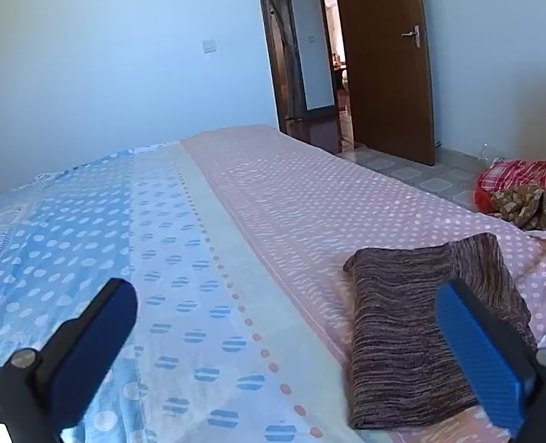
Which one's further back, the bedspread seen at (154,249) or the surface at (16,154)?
the surface at (16,154)
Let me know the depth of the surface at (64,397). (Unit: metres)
~0.07 m
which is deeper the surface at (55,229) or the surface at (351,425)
the surface at (55,229)
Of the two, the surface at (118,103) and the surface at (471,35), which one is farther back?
the surface at (118,103)
